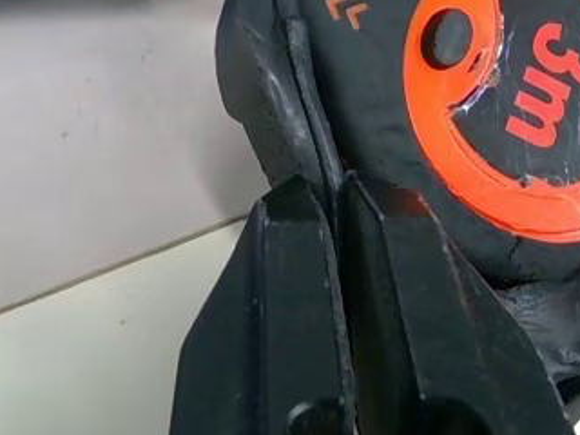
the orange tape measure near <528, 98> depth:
4.1 inches.
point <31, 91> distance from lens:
7.7 inches.
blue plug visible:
No.
